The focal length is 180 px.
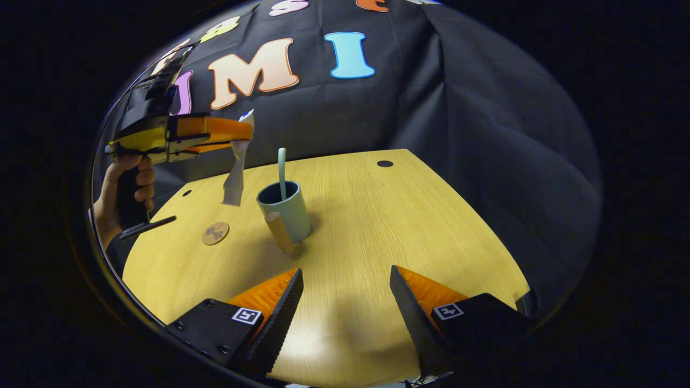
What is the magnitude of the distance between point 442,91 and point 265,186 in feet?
2.814

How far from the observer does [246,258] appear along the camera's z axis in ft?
0.892

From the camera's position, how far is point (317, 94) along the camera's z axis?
0.505 meters

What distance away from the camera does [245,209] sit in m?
0.413

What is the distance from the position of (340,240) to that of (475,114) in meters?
0.730

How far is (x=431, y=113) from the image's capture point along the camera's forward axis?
1.987 ft

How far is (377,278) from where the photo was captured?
22.9 cm

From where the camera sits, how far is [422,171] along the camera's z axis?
1.648 feet

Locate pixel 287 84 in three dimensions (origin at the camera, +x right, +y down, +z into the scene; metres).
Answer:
(-0.208, -0.460, 0.458)

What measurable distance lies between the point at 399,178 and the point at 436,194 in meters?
0.121

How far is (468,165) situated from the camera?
0.622 m

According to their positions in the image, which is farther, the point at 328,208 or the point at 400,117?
the point at 400,117

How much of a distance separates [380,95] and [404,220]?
54.0cm

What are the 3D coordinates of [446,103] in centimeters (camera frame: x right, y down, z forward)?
(45.8, -49.0, 57.2)

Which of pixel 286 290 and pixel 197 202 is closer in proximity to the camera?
pixel 286 290

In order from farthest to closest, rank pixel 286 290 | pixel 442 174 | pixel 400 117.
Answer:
pixel 442 174, pixel 400 117, pixel 286 290

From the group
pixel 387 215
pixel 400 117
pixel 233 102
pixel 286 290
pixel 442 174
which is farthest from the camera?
pixel 442 174

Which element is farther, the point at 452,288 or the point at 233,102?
the point at 233,102

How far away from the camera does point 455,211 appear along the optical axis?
33.2 cm

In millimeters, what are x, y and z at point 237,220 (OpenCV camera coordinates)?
(-275, 64, 374)

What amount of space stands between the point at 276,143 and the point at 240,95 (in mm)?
280

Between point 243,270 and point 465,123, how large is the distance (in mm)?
916

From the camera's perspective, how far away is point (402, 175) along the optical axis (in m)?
0.486
